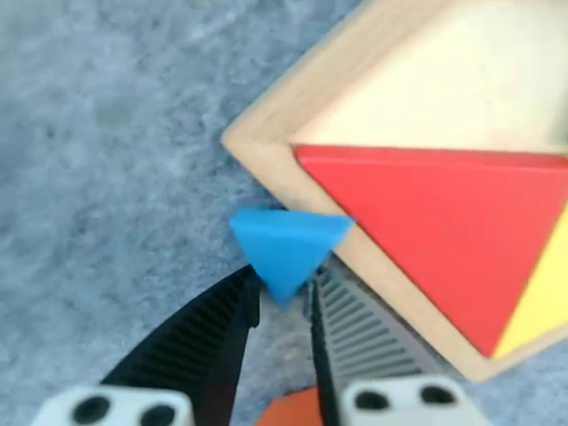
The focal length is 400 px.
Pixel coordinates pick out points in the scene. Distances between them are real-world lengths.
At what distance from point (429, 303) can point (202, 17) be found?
0.094 metres

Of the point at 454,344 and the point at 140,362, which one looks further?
the point at 454,344

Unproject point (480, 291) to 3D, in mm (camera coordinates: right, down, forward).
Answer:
(55, 22, 113)

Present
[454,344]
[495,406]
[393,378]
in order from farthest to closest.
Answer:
[495,406], [454,344], [393,378]

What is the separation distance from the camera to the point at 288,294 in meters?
0.115

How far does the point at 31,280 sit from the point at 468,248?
0.394 feet

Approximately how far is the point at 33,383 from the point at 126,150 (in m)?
0.095

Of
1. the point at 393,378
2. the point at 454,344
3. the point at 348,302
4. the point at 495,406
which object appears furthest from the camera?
the point at 495,406

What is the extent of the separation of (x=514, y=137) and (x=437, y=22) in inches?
1.38

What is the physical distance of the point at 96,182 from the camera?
0.329 feet

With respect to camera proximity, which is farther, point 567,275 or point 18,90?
point 567,275

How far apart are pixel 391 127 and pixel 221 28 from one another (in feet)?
0.144

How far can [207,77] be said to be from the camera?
89 millimetres

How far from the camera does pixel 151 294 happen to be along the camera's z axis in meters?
0.119

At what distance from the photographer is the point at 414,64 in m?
0.088

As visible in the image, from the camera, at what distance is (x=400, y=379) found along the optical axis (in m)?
0.078

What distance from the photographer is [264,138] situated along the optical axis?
8.8 centimetres

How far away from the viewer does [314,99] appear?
0.278 feet

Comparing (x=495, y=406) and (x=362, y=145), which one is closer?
(x=362, y=145)

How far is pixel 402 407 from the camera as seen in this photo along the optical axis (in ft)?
0.234

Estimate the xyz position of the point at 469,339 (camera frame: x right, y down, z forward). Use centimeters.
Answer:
(5.6, 3.8, 12.2)

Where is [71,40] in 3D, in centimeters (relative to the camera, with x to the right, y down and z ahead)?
(-4.4, -3.6, 8.4)
